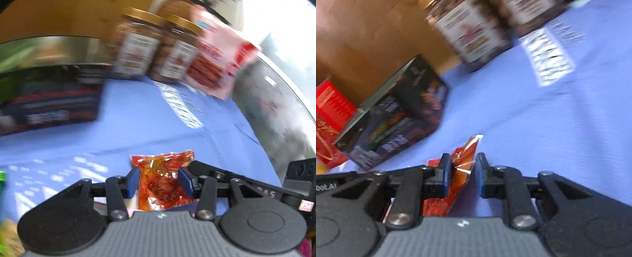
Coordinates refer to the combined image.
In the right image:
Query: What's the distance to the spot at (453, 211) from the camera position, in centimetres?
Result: 14.7 centimetres or so.
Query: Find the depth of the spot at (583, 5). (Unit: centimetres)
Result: The depth is 21.1 centimetres.
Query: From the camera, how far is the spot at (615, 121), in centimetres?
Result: Around 10.9 centimetres.
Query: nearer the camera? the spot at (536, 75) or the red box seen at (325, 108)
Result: That's the spot at (536, 75).
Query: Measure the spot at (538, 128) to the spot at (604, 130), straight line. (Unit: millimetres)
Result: It's about 52 millimetres.
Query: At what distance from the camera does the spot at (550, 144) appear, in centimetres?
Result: 13.7 centimetres from the camera.
